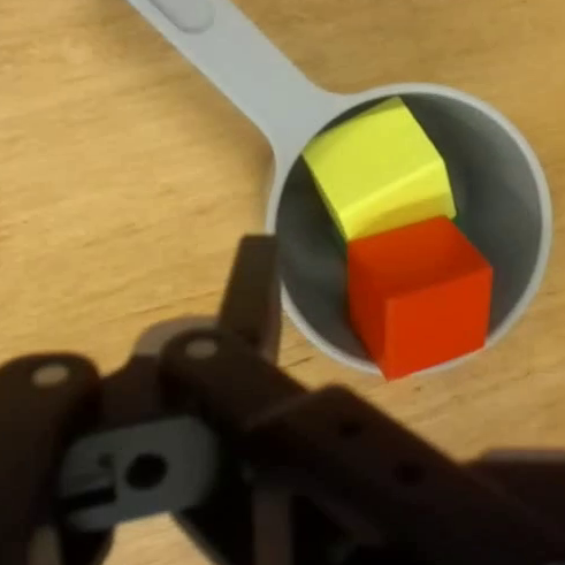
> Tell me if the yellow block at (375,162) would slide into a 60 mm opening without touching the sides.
yes
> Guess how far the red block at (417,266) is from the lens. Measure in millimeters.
234 mm
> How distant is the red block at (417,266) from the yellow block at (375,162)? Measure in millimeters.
32 mm
